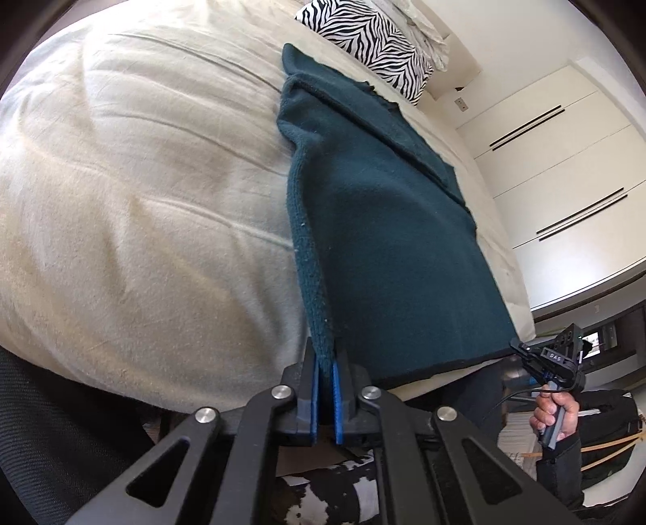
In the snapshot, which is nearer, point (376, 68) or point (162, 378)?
point (162, 378)

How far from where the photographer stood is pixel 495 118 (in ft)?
5.328

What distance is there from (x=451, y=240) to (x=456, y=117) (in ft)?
8.294

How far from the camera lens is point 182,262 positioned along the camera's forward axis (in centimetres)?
11.0

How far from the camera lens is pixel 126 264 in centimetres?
9.0

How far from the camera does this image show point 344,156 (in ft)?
0.789

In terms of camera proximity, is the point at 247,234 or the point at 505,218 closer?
the point at 247,234

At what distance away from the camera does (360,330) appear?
16.9 cm

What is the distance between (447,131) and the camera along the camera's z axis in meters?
0.987

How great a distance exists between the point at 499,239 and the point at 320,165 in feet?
2.706

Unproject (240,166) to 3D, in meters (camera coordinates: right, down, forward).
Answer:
(-0.058, -0.079, 0.155)

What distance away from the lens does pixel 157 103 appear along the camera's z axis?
4.67 inches

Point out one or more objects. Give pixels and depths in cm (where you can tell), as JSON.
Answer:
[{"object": "cream bed", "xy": [141, 201], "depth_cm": 10.3}, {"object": "zebra-striped pillow", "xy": [363, 45]}, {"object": "dark teal knitted garment", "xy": [388, 242], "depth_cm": 22.7}]

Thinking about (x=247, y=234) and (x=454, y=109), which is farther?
(x=454, y=109)

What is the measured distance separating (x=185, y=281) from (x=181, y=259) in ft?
0.039

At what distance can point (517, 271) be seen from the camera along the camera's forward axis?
0.813m

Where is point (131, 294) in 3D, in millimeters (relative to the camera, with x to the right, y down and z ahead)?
(-87, 7, 88)

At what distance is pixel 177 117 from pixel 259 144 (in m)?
0.072
